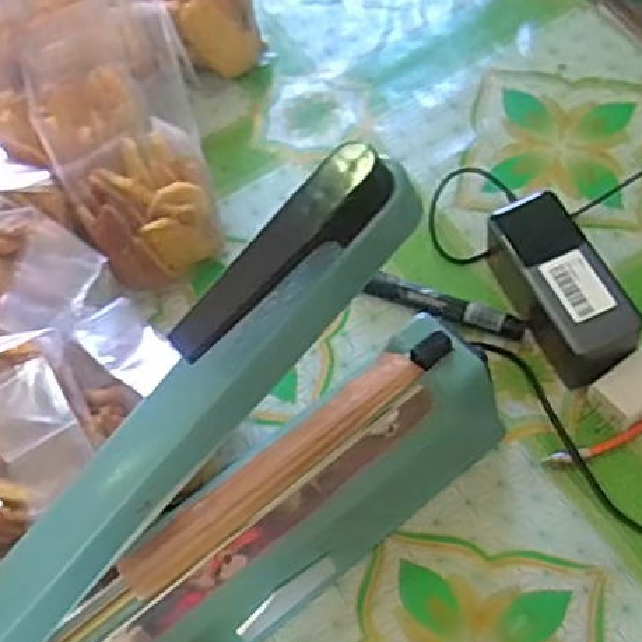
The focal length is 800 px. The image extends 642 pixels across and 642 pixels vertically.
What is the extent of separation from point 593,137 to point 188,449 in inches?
17.83

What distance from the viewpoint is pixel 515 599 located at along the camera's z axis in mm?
466

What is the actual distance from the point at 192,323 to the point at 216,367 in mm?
28

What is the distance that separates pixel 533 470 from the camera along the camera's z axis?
513 millimetres

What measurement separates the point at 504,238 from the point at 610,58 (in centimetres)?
24.7

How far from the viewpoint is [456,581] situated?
474mm

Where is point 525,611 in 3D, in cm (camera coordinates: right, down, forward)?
(12.5, 17.8, 45.9)

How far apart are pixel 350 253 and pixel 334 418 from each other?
5.59 inches

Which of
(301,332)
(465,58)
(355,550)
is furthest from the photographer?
(465,58)

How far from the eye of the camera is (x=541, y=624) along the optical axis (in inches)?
17.81

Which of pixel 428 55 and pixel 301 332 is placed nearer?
pixel 301 332

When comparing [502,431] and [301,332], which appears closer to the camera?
[301,332]

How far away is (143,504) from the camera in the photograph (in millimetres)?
368

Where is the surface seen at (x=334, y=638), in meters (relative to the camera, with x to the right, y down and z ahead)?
(0.009, 0.196, 0.470)

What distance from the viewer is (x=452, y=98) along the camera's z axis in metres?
0.712

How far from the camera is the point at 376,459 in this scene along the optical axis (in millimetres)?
478

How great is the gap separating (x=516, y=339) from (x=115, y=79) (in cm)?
34.4

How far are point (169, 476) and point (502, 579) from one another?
0.747ft

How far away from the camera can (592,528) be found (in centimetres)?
48.1

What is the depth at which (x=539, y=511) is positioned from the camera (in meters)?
0.496

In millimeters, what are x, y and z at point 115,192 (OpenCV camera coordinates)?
(-137, -81, 590)

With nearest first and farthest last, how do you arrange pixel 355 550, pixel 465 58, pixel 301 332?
pixel 301 332
pixel 355 550
pixel 465 58

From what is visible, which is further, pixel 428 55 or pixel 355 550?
pixel 428 55
